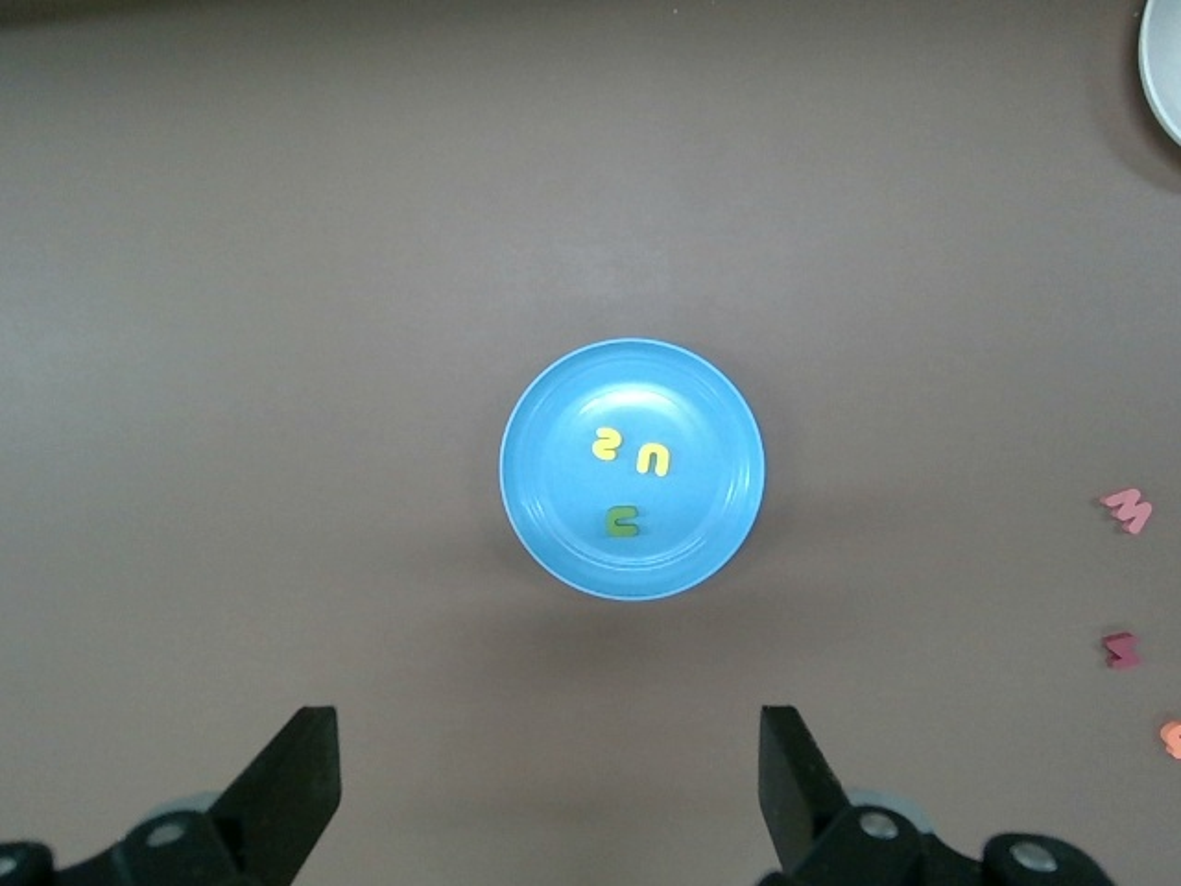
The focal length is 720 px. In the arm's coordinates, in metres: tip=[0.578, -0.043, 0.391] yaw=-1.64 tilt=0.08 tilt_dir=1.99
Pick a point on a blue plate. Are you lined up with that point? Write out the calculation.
Blue plate: at (552, 427)
Going straight down, the gripper lands at: (618, 469)
Offset right in the picture ≈ -0.049 m
Offset up in the picture ≈ 0.034 m
Picture right, in the arm's axes = (cos(yaw), sin(yaw)) = (cos(-1.64), sin(-1.64)) = (-0.069, -0.998)
Picture up, in the arm's axes = (-sin(yaw), cos(yaw)) = (0.998, -0.069)
Move = offset right * picture right + offset up * picture up = -0.049 * (-0.069, -0.998) + 0.034 * (0.998, -0.069) = (0.037, 0.047) m
New position = tip + move = (0.578, -0.043) + (0.037, 0.047) = (0.615, 0.004) m
Distance to move = sqrt(0.037^2 + 0.047^2) = 0.060 m
Lined up (within 0.02 m)? 0.060 >= 0.02, so no
